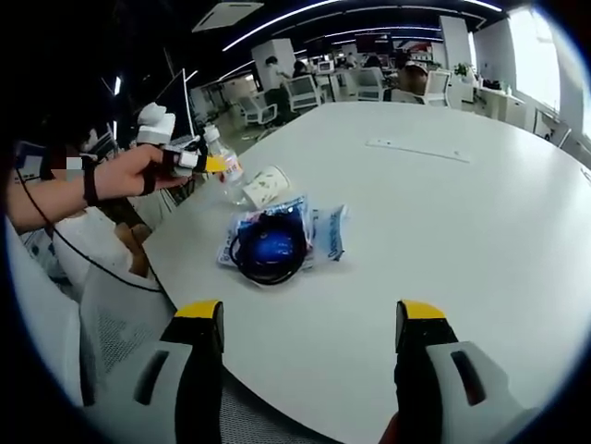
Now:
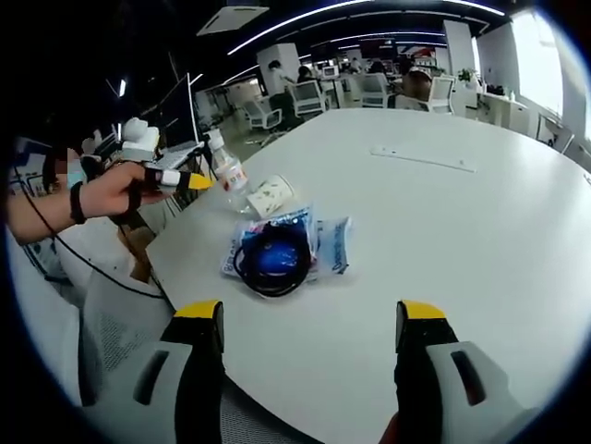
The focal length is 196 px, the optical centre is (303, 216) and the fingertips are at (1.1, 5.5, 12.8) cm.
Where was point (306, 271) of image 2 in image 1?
[301, 259]
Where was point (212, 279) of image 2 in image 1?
[209, 270]
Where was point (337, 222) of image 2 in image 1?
[332, 211]
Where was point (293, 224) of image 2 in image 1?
[288, 213]
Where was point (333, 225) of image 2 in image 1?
[329, 213]
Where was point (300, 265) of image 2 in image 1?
[296, 254]
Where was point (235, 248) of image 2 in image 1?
[231, 238]
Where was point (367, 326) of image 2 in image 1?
[364, 315]
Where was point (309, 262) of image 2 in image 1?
[305, 250]
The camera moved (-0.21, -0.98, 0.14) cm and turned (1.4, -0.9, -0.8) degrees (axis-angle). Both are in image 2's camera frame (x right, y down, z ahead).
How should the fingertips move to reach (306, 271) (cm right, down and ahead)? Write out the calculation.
Same point in image 1: (301, 259)
Lens distortion: small
With the camera's turn undone = (301, 259) rotated by (-1.4, 0.9, 0.8) degrees = (303, 264)
Disparity in y = 264 - 271 = -7 px, too small to triangulate
Estimated depth ≈ 25.1 cm
Right of the camera ≈ 0.3 cm
Down from the camera ≈ 7.2 cm
Offset = (right, down, depth) - fingertips = (0.3, 7.2, 25.1) - (1.1, 5.5, 12.8) = (-0.8, 1.7, 12.3) cm
Would closing now pinch that exact spot? no
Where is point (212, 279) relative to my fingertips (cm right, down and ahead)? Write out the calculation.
Same point in image 1: (209, 270)
Lens distortion: too large to triangulate
Estimated depth ≈ 29.9 cm
Right of the camera ≈ -15.7 cm
Down from the camera ≈ 10.9 cm
Offset = (right, down, depth) - fingertips = (-15.7, 10.9, 29.9) - (1.1, 5.5, 12.8) = (-16.8, 5.4, 17.1) cm
Would closing now pinch that exact spot? no
